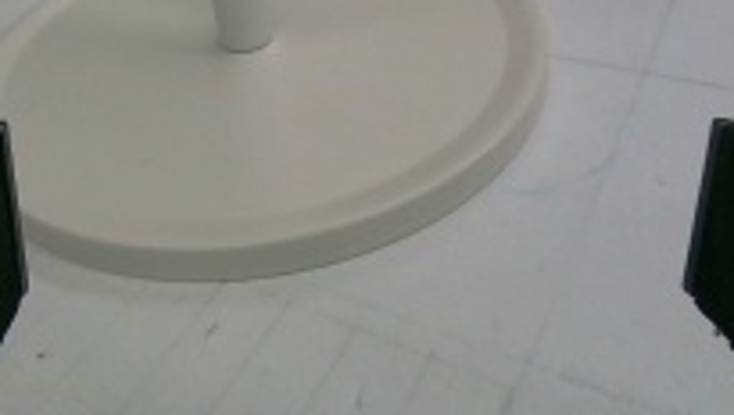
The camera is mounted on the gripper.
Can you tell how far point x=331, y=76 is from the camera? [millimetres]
around 255 mm

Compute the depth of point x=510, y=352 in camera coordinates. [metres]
around 0.189 m

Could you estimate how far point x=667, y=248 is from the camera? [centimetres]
around 21.0 cm

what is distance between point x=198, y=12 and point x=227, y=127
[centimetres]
around 7.8 cm

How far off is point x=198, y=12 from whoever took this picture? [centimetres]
around 29.4 cm

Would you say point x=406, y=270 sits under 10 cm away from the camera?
nope

